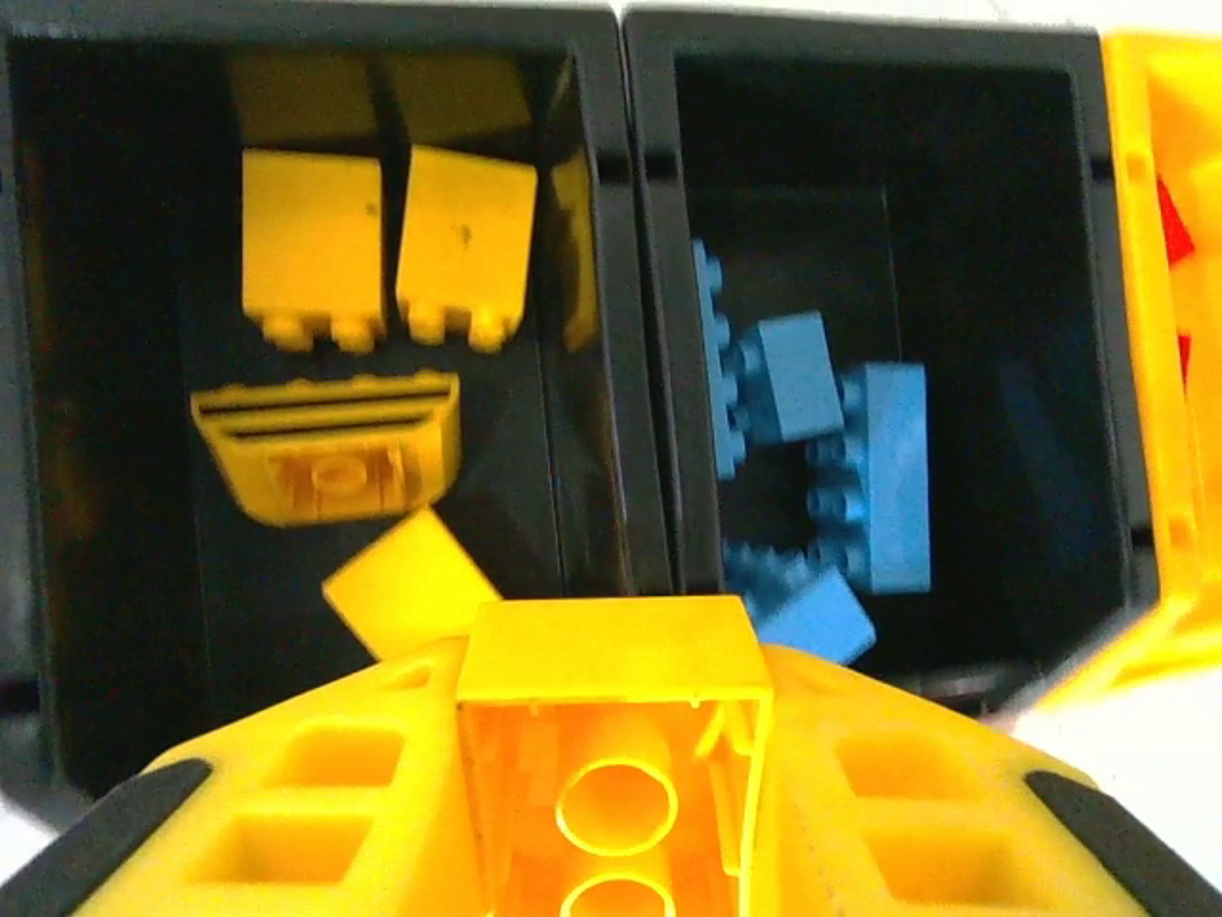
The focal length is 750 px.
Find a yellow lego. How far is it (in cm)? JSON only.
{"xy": [464, 256], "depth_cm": 18.7}
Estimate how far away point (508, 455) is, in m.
0.219
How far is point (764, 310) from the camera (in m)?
0.239
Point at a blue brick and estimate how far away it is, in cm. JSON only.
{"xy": [867, 505], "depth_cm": 21.1}
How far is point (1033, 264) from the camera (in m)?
0.193
